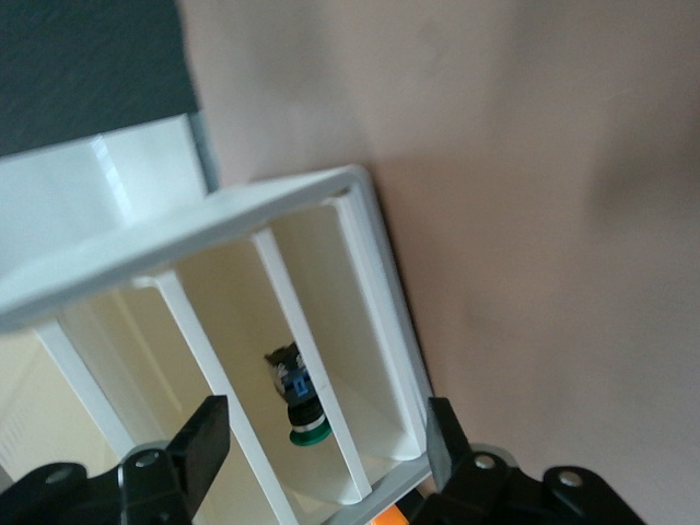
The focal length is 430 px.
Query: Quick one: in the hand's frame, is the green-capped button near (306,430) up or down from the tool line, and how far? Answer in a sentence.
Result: It's 8.7 cm down in the gripper's frame.
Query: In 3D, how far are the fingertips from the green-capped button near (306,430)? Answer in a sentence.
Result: I'd put it at 19.7 cm.
